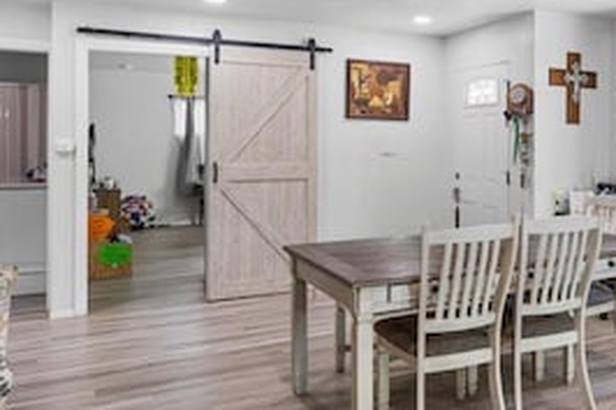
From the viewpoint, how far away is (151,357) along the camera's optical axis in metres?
4.39

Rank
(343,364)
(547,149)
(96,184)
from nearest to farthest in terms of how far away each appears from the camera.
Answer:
(343,364) → (547,149) → (96,184)

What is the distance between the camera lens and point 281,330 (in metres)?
4.83

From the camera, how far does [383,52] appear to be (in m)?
6.05

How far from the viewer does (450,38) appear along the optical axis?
6.12 meters

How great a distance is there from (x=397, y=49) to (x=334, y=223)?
1702mm

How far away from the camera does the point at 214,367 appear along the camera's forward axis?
4.12 metres

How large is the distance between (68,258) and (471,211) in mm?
3225

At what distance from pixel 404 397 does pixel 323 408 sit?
0.41m

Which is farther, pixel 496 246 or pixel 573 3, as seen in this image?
pixel 573 3

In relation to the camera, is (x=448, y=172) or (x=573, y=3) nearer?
(x=573, y=3)

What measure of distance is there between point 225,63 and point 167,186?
16.3 feet

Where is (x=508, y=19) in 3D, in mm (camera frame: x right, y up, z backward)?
(1640, 1526, -5160)

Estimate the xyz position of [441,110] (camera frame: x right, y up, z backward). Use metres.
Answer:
(1.30, 0.92, -6.30)

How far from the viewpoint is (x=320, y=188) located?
237 inches

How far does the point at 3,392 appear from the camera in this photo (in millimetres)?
2324

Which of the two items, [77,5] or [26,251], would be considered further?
[26,251]

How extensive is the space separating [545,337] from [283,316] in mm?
2569

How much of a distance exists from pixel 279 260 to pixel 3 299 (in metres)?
3.54

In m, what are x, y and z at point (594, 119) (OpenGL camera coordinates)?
(2.31, 0.69, -5.00)

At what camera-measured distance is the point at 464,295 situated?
275 cm

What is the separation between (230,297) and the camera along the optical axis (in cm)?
581

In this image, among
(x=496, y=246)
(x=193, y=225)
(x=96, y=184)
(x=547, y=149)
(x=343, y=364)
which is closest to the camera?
(x=496, y=246)
